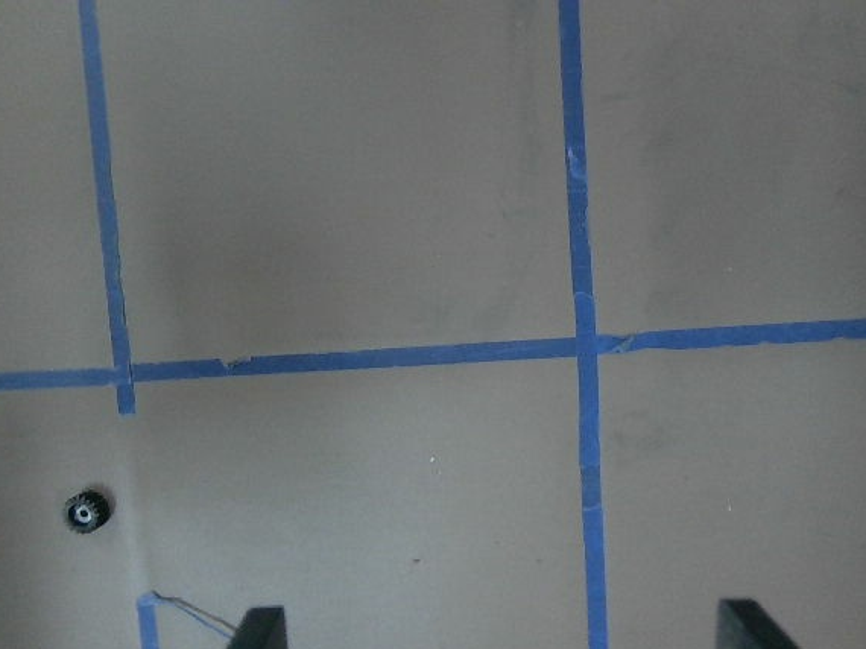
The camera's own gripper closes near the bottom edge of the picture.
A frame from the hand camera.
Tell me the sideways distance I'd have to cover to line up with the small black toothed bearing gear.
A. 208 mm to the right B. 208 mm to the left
B.
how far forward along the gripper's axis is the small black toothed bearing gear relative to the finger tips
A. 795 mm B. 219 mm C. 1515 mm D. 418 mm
B.
